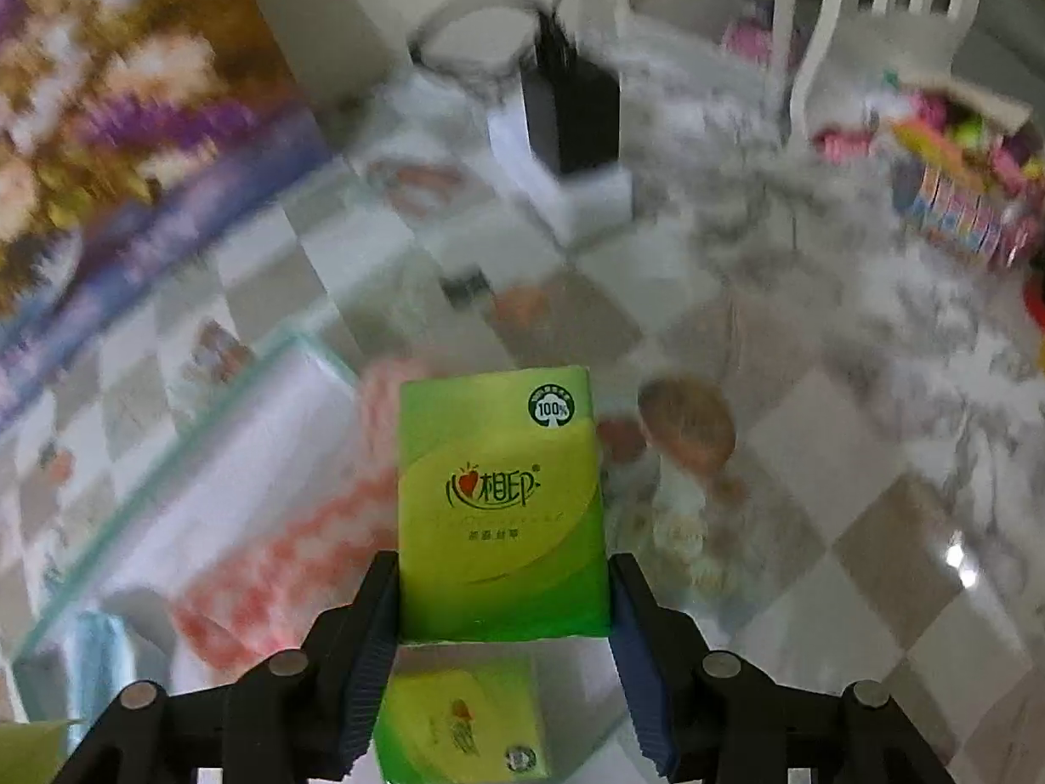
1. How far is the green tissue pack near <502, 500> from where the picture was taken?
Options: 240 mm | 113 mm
113 mm
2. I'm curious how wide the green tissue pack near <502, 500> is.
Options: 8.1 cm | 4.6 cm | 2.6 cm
4.6 cm
